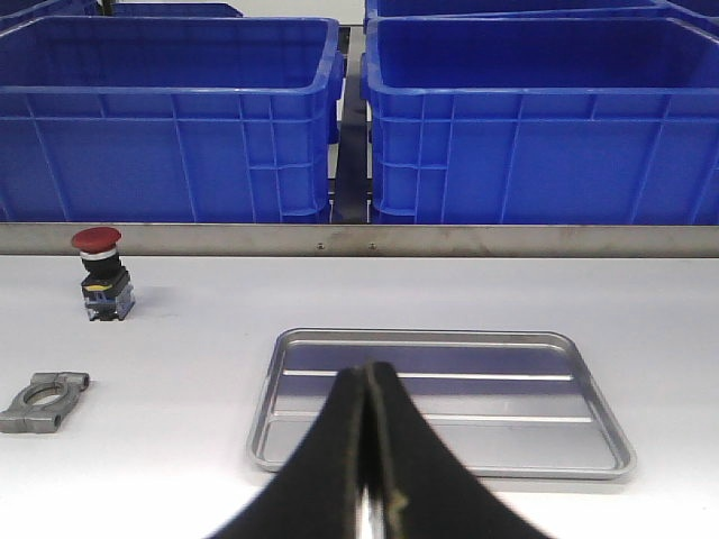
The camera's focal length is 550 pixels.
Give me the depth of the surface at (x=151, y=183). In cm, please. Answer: Around 58.2 centimeters.
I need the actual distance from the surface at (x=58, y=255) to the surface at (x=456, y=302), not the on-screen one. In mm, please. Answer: Approximately 434 millimeters.
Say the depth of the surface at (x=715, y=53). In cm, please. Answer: About 66.2 centimeters.
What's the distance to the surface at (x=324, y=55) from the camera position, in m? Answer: I'd estimate 0.620 meters.
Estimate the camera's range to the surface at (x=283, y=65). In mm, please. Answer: Around 803 millimeters.
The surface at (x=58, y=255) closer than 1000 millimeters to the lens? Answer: yes
